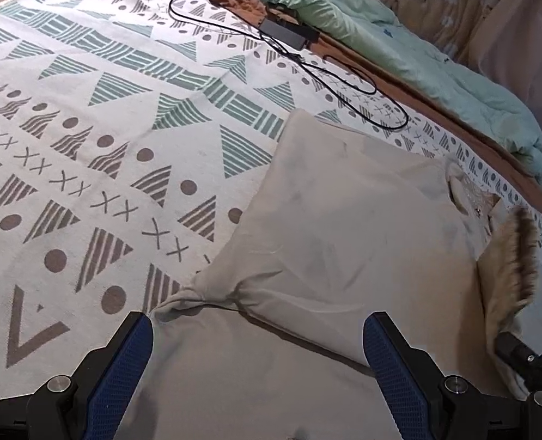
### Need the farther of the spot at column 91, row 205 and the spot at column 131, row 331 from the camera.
spot at column 91, row 205

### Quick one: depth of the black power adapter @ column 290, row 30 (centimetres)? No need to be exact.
62

